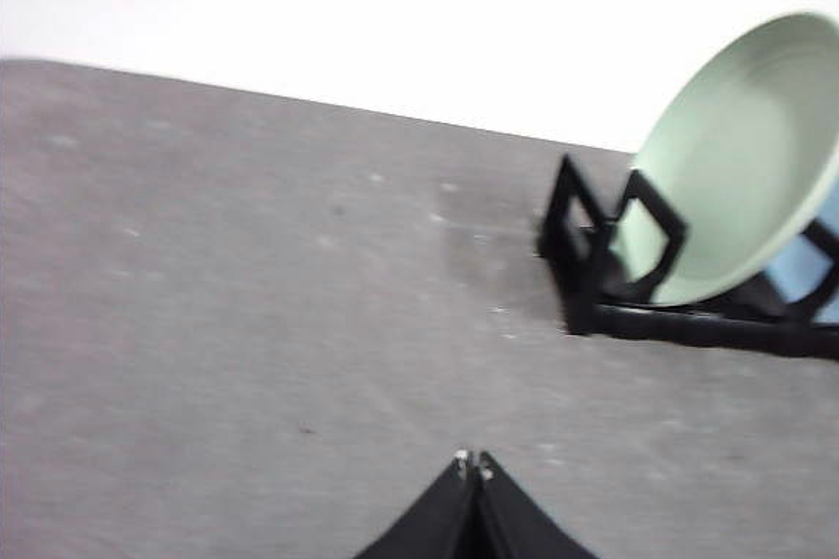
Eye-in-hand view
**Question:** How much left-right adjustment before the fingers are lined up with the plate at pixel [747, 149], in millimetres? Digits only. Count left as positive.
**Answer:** -188

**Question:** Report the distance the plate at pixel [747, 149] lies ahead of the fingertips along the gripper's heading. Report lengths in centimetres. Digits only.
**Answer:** 36.1

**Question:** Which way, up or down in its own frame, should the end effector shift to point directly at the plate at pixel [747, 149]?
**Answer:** up

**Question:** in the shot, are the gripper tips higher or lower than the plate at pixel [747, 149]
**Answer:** lower

